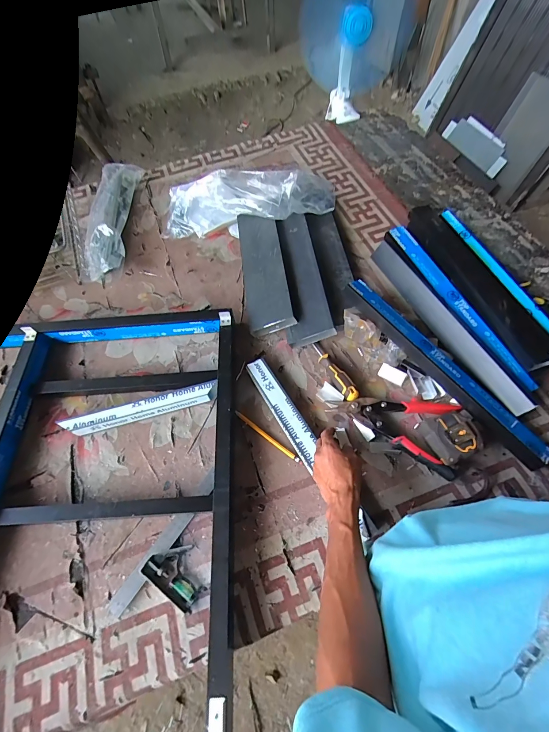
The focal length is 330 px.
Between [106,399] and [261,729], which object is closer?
[106,399]

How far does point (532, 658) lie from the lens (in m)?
0.169

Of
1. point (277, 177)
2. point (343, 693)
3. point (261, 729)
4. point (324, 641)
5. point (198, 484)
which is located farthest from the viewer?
point (261, 729)

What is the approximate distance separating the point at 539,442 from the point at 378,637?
0.432m

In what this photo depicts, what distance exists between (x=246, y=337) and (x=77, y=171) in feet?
7.829

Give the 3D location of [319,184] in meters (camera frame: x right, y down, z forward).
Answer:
(0.104, -0.422, 0.763)

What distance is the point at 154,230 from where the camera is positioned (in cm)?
89.7

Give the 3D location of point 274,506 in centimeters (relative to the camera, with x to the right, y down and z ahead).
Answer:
(0.0, 23.4, 54.7)

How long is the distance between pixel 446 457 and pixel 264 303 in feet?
1.506

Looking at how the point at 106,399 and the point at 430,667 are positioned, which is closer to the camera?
the point at 430,667

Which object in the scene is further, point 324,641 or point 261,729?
point 261,729

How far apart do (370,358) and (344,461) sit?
0.251 m

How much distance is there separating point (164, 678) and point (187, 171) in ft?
3.866

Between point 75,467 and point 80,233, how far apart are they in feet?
2.100

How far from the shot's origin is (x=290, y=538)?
523 millimetres

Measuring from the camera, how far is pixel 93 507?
0.530 meters

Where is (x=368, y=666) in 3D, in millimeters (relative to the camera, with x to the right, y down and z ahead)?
(81, 260, 284)

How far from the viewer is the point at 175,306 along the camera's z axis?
764 mm

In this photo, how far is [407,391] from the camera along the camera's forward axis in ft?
2.081

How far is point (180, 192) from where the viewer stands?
35.50 inches

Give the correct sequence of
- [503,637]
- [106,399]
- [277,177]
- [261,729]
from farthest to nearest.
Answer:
[261,729], [277,177], [106,399], [503,637]

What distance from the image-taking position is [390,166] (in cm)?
98.2

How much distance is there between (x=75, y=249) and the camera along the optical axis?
33.92 inches
